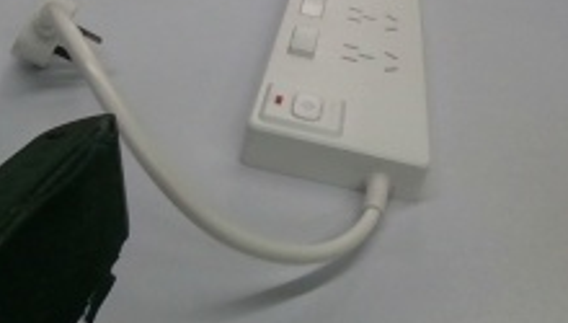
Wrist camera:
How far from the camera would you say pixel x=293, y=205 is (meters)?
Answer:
roughly 0.252 meters
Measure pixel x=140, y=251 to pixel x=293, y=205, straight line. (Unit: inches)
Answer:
roughly 2.7 inches
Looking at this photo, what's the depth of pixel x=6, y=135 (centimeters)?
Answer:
roughly 25.3 centimeters
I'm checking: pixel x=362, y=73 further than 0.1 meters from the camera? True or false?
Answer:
true
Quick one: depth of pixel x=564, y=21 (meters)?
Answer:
roughly 0.441 meters
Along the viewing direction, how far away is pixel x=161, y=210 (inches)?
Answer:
roughly 9.4 inches
